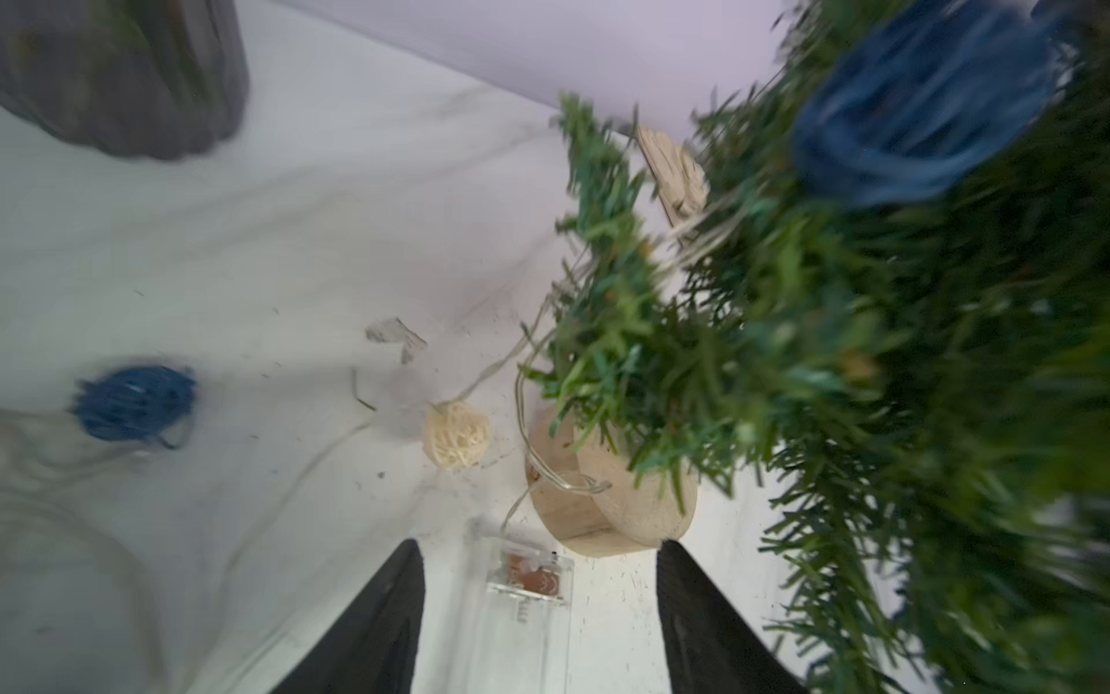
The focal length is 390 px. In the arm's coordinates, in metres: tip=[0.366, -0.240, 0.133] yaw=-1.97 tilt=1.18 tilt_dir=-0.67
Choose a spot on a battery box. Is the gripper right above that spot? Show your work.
Battery box: pixel (528, 591)
Where the gripper would land: (410, 601)
Gap right in the picture ≈ 0.056 m
Gap up in the picture ≈ 0.005 m
Picture right, in the arm's axes = (cos(yaw), sin(yaw)) = (cos(-1.97), sin(-1.97)) = (-0.389, -0.921)
Picture up, in the arm's axes = (-sin(yaw), cos(yaw)) = (0.921, -0.389)
Move = gap right × picture right + gap up × picture up = 0.056 × (-0.389, -0.921) + 0.005 × (0.921, -0.389) = (-0.017, -0.054) m
Goal = tip + move = (0.366, -0.240) + (-0.017, -0.054) = (0.349, -0.294) m
Length of the move = √((-0.017)² + (-0.054)²) = 0.057 m
Lined up (within 0.02 m)? 0.057 ≥ 0.02, so no
